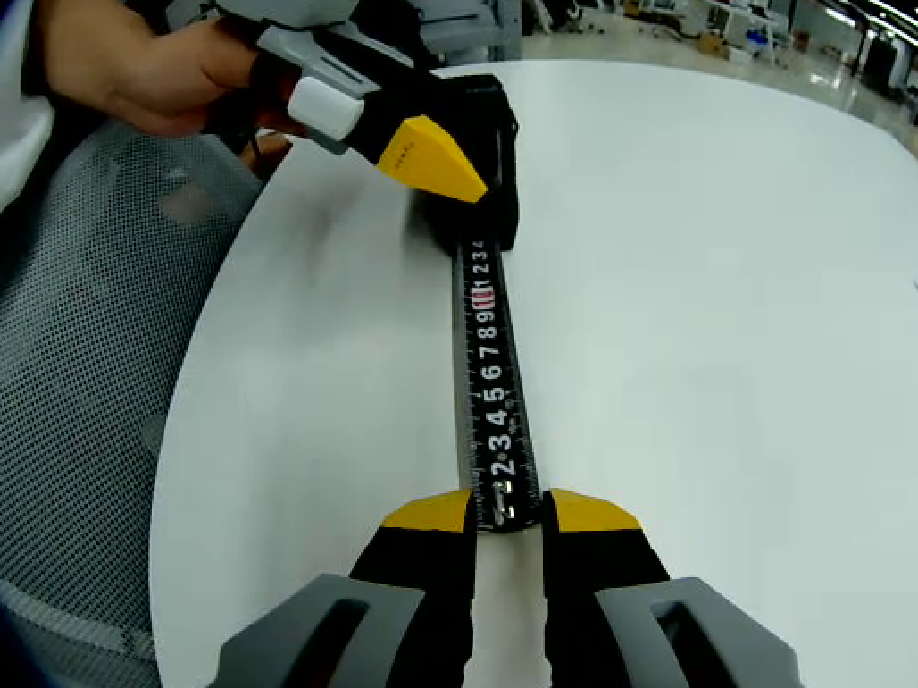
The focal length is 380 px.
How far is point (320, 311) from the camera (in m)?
0.197
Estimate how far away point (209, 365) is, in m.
0.174
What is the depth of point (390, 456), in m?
0.145
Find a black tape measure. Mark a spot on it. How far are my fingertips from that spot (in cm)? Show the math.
Where the fingertips would meet: pixel (522, 476), depth: about 12.5 cm
Black tape measure: pixel (493, 411), depth: about 13.4 cm
Forward = object depth - fingertip depth = 13.4 - 12.5 = 0.9 cm
Right of the fingertips: about -1.1 cm
Down from the fingertips: about -2.2 cm
Distance = sqrt(forward^2 + right^2 + down^2) = sqrt(0.9^2 + (-1.1)^2 + (-2.2)^2) = 2.6 cm
